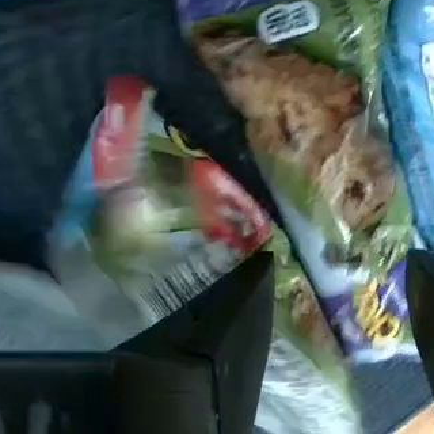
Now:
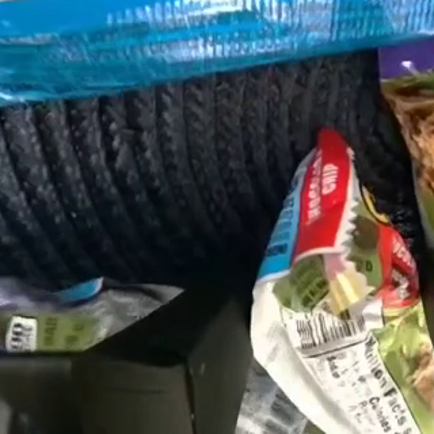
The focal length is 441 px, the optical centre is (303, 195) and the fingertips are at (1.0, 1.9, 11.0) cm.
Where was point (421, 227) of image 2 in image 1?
[261, 180]
